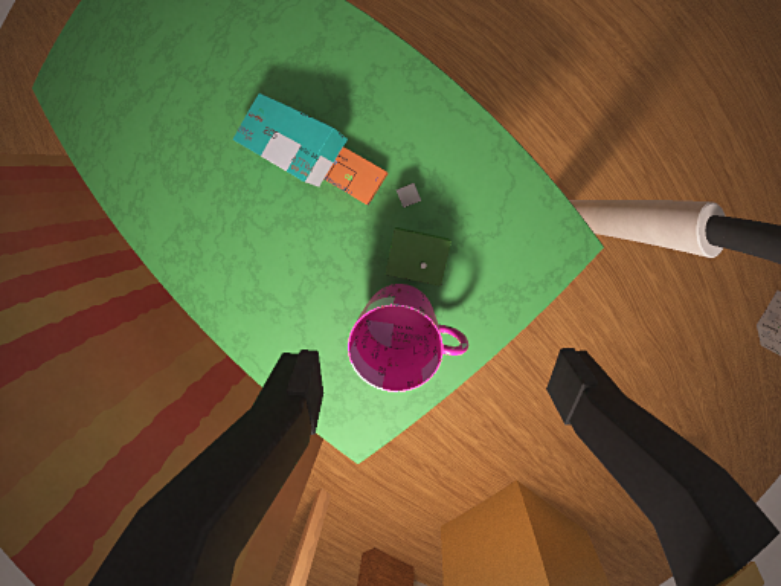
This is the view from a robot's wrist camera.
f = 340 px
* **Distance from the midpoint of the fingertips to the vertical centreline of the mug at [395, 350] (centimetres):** 10
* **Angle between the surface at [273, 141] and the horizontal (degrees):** 11
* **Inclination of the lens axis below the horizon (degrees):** 76
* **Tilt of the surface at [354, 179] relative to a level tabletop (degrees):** 0
